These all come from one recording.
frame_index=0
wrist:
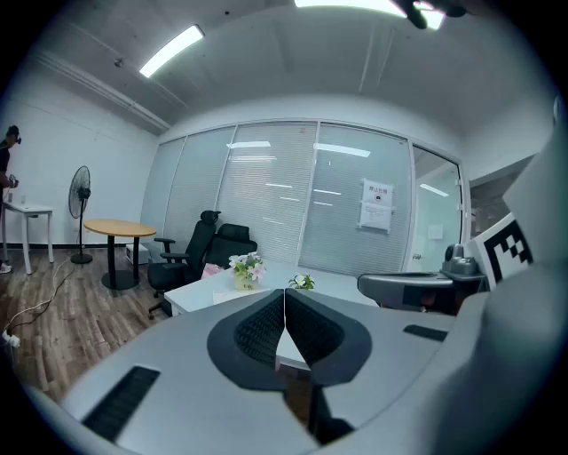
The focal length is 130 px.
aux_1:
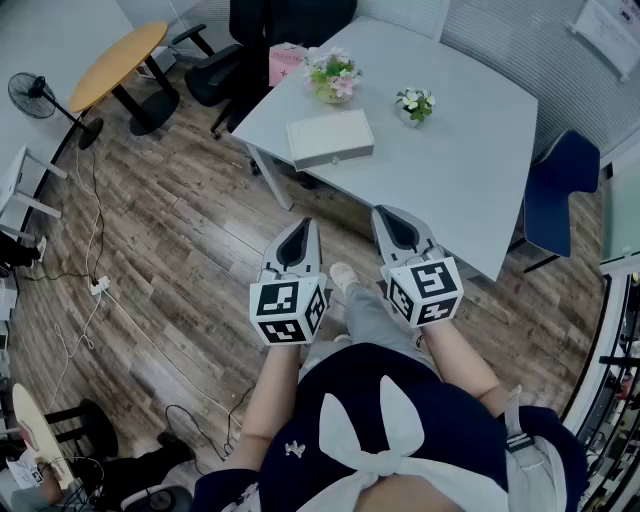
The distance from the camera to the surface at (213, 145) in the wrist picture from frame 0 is 1.6 m.
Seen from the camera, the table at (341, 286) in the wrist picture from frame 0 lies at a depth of 0.9 m.
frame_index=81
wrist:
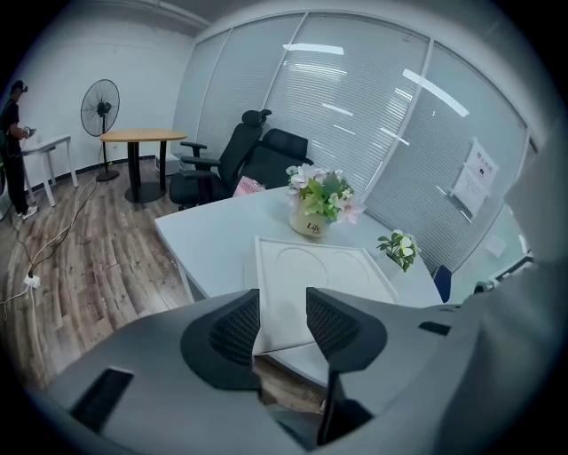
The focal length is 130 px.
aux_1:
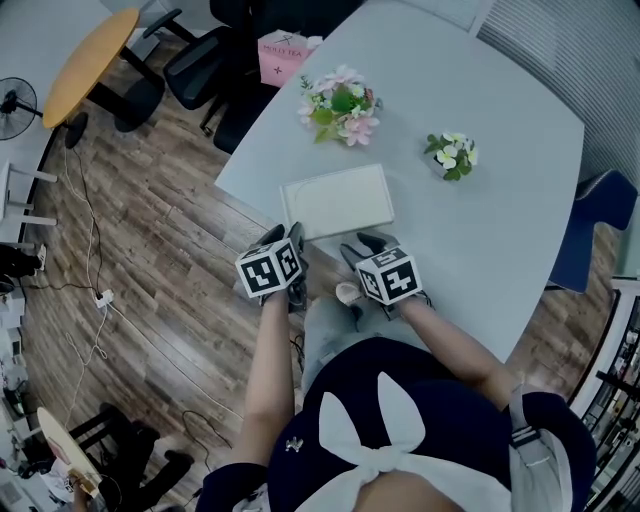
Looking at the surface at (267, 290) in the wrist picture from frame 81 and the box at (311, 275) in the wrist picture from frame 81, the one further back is the box at (311, 275) in the wrist picture from frame 81.
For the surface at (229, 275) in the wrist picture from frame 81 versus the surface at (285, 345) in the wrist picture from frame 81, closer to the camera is the surface at (285, 345) in the wrist picture from frame 81.
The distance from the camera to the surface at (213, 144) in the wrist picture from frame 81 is 1.4 m.
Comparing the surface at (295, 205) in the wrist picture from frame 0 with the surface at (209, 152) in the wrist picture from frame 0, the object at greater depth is the surface at (209, 152) in the wrist picture from frame 0.
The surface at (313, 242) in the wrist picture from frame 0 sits 1.3 m from the camera.
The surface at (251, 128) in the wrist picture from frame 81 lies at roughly 0.9 m from the camera.
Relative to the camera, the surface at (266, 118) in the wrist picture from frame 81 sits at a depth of 0.9 m.
